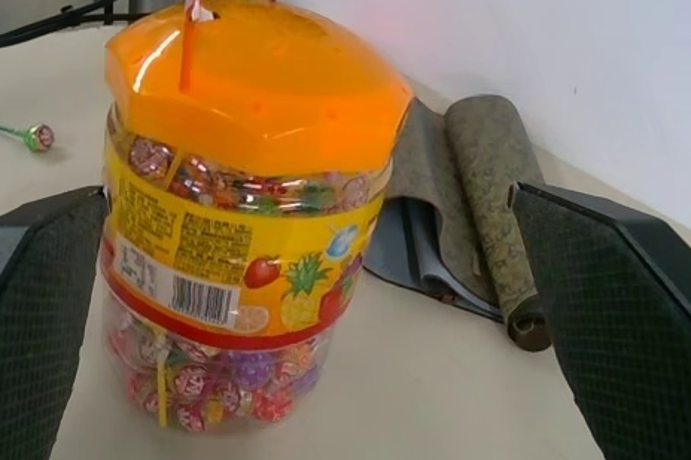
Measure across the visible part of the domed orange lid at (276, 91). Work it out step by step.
Real size: about 13.1 cm
Opposite edges: (115, 37), (396, 131)
Size in pixels = sqrt((396 - 115)^2 + (131 - 37)^2) = 296 px
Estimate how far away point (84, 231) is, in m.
0.091
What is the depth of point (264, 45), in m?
0.256
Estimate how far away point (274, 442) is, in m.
0.321
